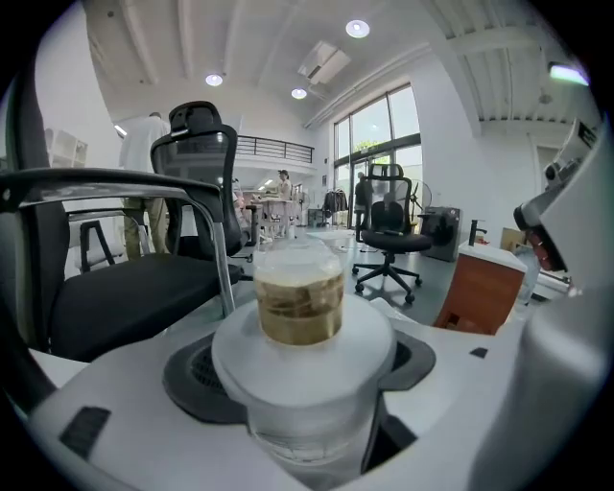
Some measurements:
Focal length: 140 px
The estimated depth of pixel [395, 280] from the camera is 1.06 m.
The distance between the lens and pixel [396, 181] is 1.20 m.
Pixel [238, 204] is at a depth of 2.09 m.
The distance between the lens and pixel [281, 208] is 2.04 m.
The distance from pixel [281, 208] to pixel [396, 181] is 1.49 m.
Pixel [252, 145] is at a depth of 4.58 m.
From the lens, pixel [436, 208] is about 1.72 m away.
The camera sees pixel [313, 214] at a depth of 5.74 m.
